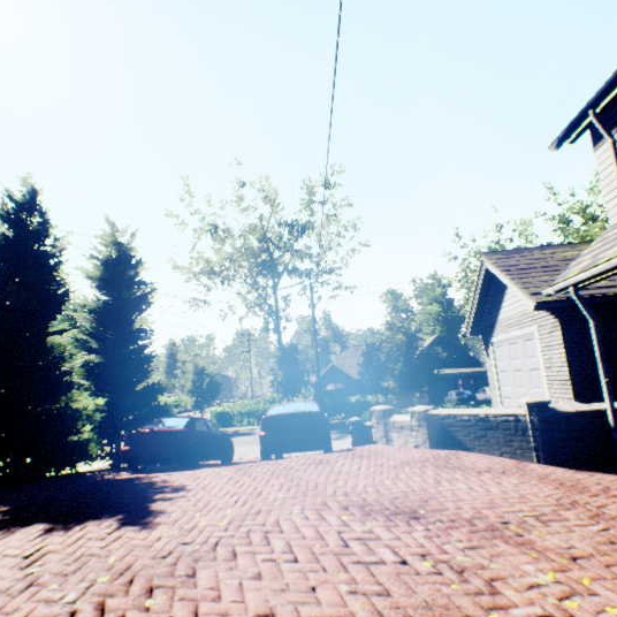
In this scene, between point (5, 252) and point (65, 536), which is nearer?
point (65, 536)

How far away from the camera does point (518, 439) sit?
6.80 m

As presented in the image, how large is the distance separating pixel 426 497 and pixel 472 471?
5.17ft

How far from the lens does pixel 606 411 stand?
21.6ft

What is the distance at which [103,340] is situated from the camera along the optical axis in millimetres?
17500

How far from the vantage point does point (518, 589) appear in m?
2.85

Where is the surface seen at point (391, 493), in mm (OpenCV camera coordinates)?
(1209, 2694, 5191)

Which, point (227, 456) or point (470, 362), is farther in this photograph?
point (470, 362)

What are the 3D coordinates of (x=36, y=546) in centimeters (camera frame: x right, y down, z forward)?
(-329, 288, 429)

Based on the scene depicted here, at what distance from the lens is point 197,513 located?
4912mm

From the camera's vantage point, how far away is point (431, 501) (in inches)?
190

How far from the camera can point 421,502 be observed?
189 inches

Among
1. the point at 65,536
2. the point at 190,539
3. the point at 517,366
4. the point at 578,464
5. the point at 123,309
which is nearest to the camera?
the point at 190,539

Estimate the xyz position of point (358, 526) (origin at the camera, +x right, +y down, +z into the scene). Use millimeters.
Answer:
(580, 2542, 4131)

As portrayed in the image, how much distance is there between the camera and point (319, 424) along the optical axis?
9397mm

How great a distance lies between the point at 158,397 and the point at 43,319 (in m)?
6.67

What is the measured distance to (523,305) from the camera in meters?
11.3

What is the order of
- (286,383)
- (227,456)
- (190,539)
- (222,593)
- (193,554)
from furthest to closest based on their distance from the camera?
(286,383)
(227,456)
(190,539)
(193,554)
(222,593)

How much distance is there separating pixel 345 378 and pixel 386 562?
39.6 m

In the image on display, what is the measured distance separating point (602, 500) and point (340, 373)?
38.1 m

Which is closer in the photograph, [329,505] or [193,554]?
[193,554]

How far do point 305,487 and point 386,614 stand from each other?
328 centimetres

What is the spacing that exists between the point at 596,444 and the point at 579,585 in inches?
184
